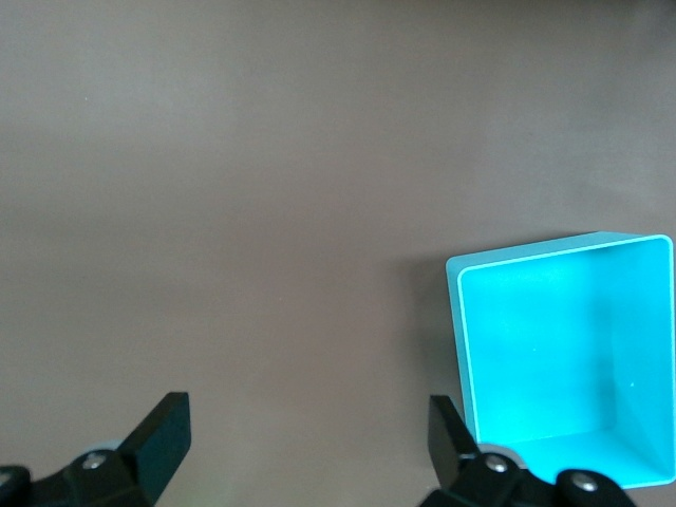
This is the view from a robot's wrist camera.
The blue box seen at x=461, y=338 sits 38.2 centimetres from the gripper's fingertips.
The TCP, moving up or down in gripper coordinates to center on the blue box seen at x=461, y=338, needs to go 8.3 centimetres down.
